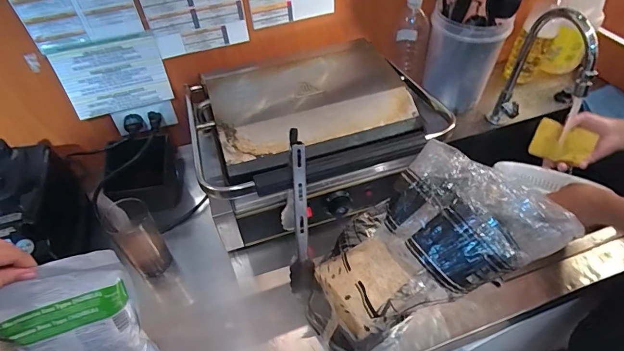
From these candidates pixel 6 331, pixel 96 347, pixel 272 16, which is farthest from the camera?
pixel 272 16

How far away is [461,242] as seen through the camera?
0.37m

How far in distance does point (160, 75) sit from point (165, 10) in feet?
0.40

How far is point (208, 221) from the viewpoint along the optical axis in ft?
2.48

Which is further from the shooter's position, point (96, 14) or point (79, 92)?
point (79, 92)

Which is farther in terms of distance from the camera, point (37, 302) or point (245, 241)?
point (245, 241)

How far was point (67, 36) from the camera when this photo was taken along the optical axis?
63.5cm

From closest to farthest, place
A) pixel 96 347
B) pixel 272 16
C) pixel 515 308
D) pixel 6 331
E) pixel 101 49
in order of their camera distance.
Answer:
pixel 6 331, pixel 96 347, pixel 515 308, pixel 101 49, pixel 272 16

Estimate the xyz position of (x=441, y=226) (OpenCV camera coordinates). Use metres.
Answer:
(0.127, 0.050, 0.374)

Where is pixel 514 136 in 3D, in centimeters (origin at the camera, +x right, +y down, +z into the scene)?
(48.8, -9.3, 91.9)

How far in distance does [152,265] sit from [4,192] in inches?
9.45

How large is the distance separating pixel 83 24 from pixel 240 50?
0.27m

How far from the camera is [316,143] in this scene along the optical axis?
0.63 m

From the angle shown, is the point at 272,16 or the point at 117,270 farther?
the point at 272,16

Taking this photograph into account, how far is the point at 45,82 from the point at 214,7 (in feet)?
1.09

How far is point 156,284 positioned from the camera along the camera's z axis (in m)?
0.67

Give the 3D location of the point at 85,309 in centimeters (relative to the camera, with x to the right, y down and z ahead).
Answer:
(-26.4, 15.7, 44.5)

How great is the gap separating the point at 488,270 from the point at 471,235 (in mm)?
37

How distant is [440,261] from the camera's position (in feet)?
1.24

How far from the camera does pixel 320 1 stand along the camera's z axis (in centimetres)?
75.6

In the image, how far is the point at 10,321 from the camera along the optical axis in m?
0.42

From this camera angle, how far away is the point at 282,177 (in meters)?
0.52

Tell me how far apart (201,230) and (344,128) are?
34.3 cm
